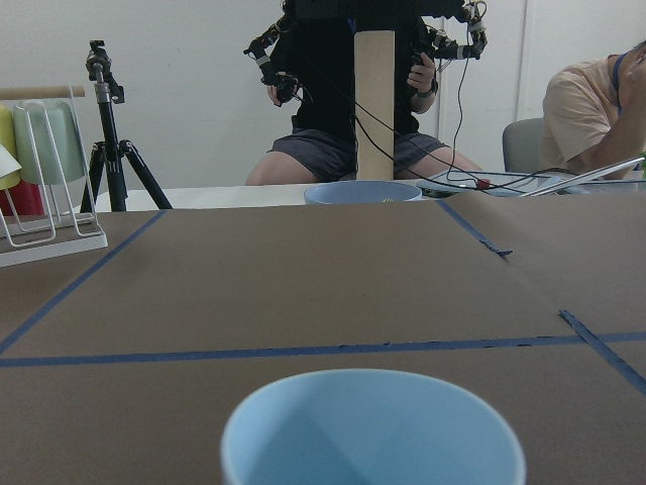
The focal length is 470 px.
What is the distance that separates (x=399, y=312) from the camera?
357 mm

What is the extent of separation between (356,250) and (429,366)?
0.720ft

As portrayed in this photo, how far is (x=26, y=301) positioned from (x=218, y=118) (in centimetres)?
220.2

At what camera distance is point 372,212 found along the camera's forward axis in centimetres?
63.8

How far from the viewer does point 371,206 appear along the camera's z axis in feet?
2.188

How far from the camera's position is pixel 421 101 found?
1.607 metres

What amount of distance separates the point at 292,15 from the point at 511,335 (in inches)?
43.46

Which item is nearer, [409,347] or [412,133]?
[409,347]

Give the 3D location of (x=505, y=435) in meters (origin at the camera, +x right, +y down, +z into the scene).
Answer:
(0.071, 0.074, 0.182)

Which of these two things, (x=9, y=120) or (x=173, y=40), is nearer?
(x=9, y=120)

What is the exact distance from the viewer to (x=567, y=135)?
1340mm

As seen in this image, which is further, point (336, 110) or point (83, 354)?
point (336, 110)

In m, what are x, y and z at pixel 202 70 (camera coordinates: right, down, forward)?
(-0.614, -0.887, 2.381)

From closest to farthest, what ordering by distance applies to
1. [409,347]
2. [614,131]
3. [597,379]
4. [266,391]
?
1. [266,391]
2. [597,379]
3. [409,347]
4. [614,131]

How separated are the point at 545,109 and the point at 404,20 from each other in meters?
0.568

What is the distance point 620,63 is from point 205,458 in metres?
1.522

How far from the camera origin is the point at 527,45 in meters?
2.450

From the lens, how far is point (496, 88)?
251.3 cm

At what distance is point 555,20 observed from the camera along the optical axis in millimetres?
2421

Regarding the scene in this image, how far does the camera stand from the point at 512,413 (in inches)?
9.63

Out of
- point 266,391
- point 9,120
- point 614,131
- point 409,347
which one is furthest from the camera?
point 614,131

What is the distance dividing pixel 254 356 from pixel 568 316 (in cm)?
22.8

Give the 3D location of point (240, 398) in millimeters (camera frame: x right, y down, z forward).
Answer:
(-47, 86, 264)
